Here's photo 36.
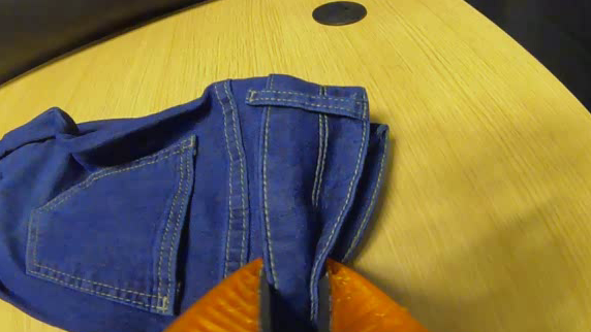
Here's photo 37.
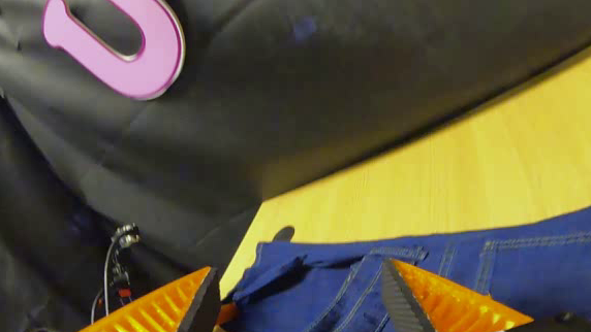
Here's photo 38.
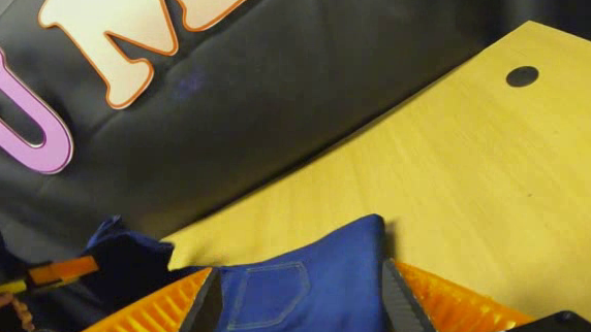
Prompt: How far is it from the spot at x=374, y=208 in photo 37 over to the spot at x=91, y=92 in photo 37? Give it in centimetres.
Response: 56.4 centimetres

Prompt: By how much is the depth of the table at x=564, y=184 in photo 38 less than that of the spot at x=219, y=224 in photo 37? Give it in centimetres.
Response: 46.7 centimetres

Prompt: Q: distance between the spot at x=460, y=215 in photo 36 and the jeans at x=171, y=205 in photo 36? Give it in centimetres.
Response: 15.7 centimetres

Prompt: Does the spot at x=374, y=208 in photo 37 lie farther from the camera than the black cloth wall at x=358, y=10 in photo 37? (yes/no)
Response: yes

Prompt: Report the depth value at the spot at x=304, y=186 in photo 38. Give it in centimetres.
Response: 62.0 centimetres

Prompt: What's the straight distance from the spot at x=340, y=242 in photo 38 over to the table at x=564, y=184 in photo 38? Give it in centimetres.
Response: 29.1 centimetres

